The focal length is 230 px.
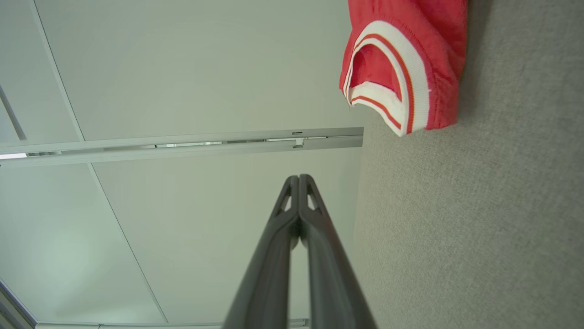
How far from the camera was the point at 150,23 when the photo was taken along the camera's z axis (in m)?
0.502

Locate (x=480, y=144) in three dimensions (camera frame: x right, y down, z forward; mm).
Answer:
(117, -11, 135)

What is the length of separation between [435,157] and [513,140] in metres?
0.060

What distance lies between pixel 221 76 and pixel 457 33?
510mm

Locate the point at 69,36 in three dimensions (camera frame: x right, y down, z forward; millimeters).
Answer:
(-523, -297, 503)

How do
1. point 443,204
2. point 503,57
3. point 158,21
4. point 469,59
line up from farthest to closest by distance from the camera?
point 158,21 > point 443,204 > point 469,59 > point 503,57

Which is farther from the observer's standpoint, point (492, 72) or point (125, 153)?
point (125, 153)

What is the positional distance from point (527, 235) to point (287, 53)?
1.747 feet

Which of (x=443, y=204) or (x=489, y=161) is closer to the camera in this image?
(x=489, y=161)

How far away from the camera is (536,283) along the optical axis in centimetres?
11.0

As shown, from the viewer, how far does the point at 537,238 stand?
0.354 feet

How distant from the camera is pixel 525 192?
4.40 inches

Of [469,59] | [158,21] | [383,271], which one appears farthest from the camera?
[158,21]

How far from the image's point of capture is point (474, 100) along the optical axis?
136 millimetres

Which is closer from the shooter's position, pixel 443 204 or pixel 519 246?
pixel 519 246

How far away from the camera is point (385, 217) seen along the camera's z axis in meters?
0.270

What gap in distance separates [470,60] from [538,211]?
0.095 meters

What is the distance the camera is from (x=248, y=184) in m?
0.694

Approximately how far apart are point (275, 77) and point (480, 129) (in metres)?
0.486

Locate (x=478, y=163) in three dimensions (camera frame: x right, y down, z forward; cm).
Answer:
(11.9, 0.1, 13.8)

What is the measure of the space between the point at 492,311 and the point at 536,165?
0.099m

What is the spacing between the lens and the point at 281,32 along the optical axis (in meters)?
0.517

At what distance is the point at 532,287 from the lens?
0.112m
